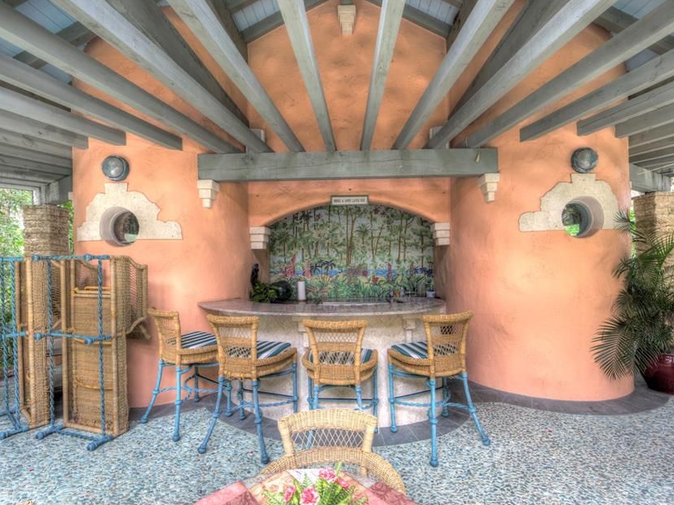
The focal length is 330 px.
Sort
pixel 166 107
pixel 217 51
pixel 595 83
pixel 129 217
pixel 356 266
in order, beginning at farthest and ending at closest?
pixel 356 266, pixel 129 217, pixel 595 83, pixel 166 107, pixel 217 51

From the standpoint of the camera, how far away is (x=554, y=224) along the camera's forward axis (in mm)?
3520

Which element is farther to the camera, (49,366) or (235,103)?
(235,103)

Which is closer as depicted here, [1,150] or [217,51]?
[217,51]

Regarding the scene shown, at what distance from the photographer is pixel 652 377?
364 cm

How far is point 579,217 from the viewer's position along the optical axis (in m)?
4.17

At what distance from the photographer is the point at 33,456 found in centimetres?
281

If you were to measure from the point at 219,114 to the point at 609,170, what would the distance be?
4021mm

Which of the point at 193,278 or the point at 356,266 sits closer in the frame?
the point at 193,278

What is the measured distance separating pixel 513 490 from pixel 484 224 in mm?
2664

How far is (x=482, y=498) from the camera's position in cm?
212

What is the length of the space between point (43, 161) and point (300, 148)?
3391 millimetres

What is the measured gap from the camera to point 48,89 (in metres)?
2.40

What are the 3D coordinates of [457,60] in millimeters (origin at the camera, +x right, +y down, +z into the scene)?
(774, -1223, 2121)

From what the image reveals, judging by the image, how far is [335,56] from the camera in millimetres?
4689

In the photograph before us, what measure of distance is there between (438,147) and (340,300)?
2.60 meters

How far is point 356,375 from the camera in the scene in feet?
8.16

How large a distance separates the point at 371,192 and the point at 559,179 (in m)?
2.20

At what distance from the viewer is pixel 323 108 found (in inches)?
111

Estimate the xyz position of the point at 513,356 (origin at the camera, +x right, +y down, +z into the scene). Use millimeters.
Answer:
(2007, 1185, 3666)

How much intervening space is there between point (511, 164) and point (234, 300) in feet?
11.7

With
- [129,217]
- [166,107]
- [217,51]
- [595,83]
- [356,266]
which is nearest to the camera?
[217,51]

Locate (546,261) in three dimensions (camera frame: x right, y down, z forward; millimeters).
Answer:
(2290, 96, 3527)
